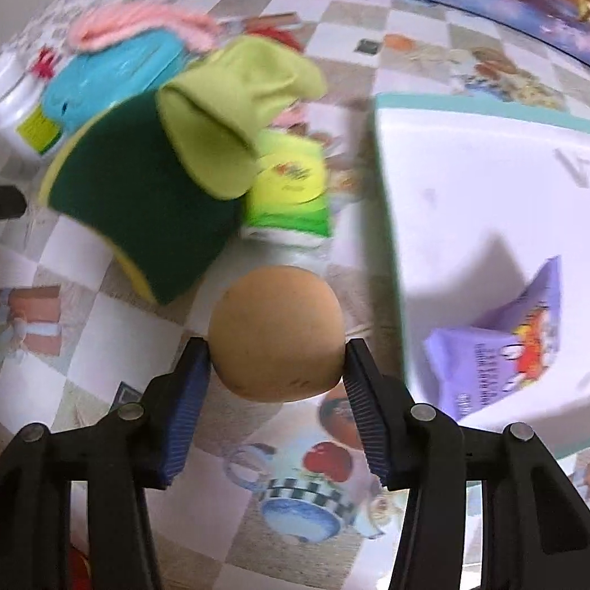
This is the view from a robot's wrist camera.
- When the purple packet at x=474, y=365 is moved to the tan soft ball, does it go right or left in the photo?
(1) left (2) right
- 1
- Estimate the width of the tan soft ball: is it above 0.07 m?
(1) Yes (2) No
- 2
- Imagine someone sliding the purple packet over to the light green cloth at x=214, y=108. Right or left, in the image?
(1) left (2) right
- 1
- With respect to the picture, does the purple packet head down or up to reach the light green cloth at x=214, y=108?
(1) down (2) up
- 2
- To land on the tan soft ball, should the light green cloth at x=214, y=108 move up or down on screen?
(1) up (2) down
- 2
